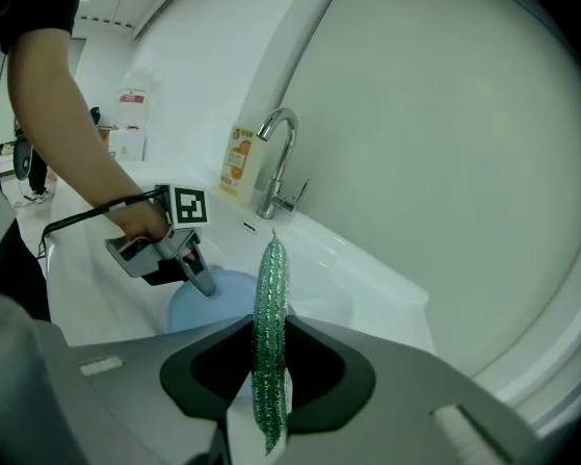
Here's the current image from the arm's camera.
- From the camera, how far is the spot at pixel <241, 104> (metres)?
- About 0.441 metres.
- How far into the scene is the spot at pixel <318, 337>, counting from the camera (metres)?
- Looks like 0.069 metres.
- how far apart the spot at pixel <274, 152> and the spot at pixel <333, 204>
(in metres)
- My estimate is 0.251 metres.
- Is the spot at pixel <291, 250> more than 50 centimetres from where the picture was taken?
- Nope
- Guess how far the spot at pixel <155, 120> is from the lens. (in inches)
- Close to 28.1 inches.
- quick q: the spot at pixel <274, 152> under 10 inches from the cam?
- Nope
